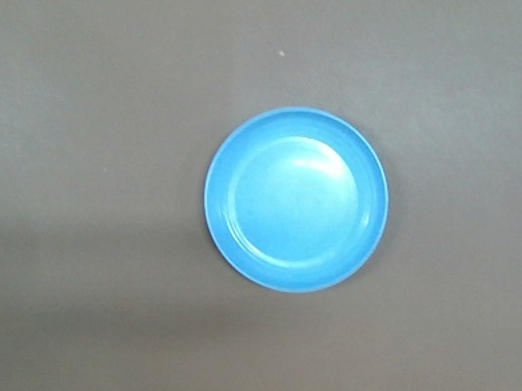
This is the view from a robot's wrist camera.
Relative to the camera, the light-blue plate sits at a depth of 57.3 centimeters.
In reality, the light-blue plate is 19.9 centimeters wide.
